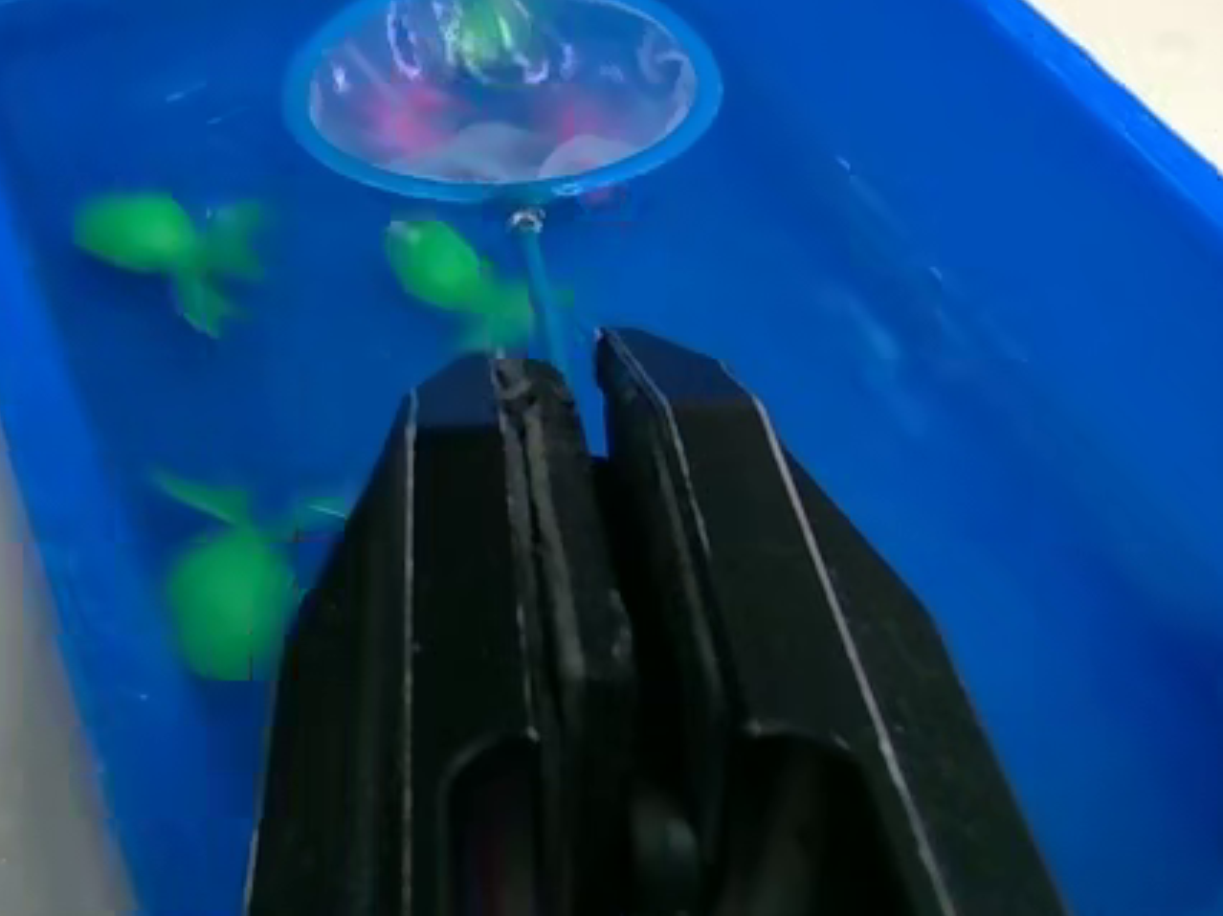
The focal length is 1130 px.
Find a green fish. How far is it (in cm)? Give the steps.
Position in the image: (142, 234)
Edges: (125, 195), (248, 280)
Span in pixels = sqrt((248 - 125)^2 + (280 - 195)^2) = 150 px
Physical span: about 3.1 cm
Depth = focal length * physical span / span in pixels = 1130 * 3.1 / 150 = 23.4 cm
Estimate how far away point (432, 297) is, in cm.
21.8
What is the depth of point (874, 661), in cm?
6.0
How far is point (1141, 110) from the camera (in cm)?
21.0
